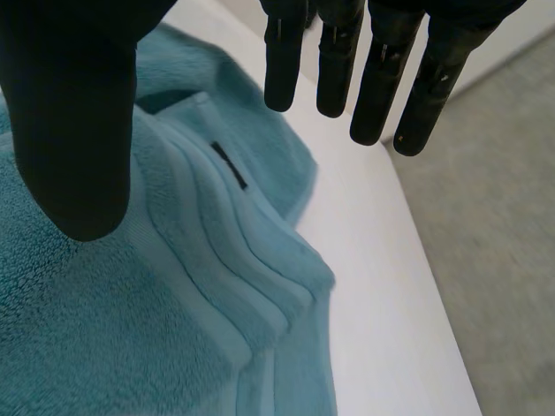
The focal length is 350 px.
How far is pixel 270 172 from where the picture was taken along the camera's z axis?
371mm

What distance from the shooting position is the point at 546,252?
22.48 inches

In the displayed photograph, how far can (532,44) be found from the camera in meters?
0.72

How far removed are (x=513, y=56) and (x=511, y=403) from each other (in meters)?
0.68

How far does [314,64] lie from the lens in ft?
2.41

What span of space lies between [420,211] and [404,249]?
15.5 centimetres

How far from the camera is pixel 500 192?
66.3 cm

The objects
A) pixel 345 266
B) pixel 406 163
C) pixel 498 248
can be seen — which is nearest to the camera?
pixel 345 266

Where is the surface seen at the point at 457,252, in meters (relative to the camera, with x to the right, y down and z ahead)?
(0.352, 0.087, 0.680)

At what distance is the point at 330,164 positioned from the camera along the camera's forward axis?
0.60m

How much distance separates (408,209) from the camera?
788 millimetres

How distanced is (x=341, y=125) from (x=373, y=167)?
0.375ft

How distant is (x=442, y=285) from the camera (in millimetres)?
675

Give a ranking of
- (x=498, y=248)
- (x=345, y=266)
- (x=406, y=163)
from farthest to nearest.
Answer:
(x=406, y=163), (x=498, y=248), (x=345, y=266)

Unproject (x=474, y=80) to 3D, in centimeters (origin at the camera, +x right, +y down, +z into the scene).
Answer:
(44.9, -29.1, 78.7)

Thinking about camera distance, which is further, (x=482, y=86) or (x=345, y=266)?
(x=482, y=86)

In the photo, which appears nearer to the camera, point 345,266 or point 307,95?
point 345,266

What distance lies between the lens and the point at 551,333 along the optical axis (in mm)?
527

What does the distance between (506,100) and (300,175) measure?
59.9 centimetres

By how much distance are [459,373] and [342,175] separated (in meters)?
0.38

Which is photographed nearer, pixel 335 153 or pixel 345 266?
pixel 345 266

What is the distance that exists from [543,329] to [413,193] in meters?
0.36

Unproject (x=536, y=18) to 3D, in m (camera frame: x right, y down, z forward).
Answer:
(0.515, -0.375, 0.683)
